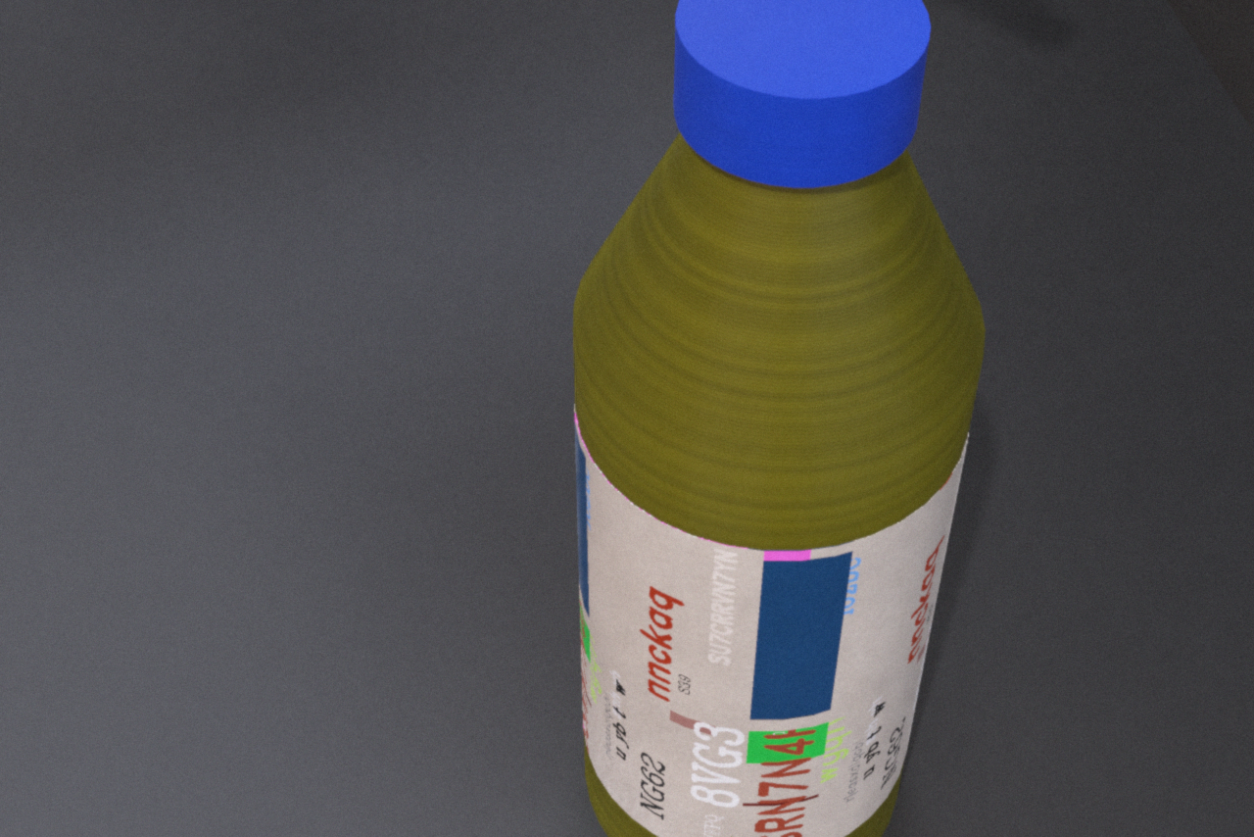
When pixel (566, 427) and the bottle at (769, 433) are compared by distance to the camera, the closer is the bottle at (769, 433).
Of pixel (1211, 88) and pixel (964, 495), the lower depth value goes to pixel (964, 495).
In the depth comparison of pixel (769, 396) and pixel (569, 641), the closer one is pixel (769, 396).
Seen from the camera, pixel (896, 235) lies at a depth of 23 cm.
The distance between the lens and pixel (926, 151) is 46 cm.
